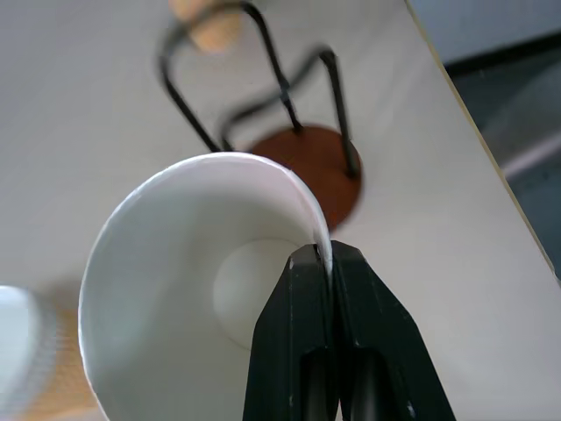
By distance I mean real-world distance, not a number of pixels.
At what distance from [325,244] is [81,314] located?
0.232 feet

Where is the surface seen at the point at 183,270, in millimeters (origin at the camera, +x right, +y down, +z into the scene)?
(-39, 23, 137)

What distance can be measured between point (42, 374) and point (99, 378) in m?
0.129

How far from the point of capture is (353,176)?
259 millimetres

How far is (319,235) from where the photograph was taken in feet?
0.275

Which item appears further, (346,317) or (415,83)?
(415,83)

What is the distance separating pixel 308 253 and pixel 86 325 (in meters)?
0.066

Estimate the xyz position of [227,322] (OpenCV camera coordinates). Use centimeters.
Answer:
(-2.3, 4.8, 14.9)

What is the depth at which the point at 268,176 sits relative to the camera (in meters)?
0.095

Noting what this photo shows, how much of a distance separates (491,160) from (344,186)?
10.5 cm

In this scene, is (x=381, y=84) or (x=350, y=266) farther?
(x=381, y=84)

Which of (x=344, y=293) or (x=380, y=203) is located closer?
(x=344, y=293)

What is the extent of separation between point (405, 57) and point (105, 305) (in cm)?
30.3

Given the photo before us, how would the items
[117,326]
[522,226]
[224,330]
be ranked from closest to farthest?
[117,326] < [224,330] < [522,226]

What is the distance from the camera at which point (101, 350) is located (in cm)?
9.7

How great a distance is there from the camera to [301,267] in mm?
78

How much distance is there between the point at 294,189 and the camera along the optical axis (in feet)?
0.294

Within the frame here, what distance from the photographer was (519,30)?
2.752 ft

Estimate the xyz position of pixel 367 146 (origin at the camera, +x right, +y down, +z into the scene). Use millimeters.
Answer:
(67, -51, 268)

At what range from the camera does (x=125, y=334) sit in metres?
0.106

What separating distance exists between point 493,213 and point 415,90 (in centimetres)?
11.8

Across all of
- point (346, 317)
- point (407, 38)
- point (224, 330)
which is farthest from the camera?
point (407, 38)

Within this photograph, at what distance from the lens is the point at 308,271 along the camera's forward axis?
0.076 m
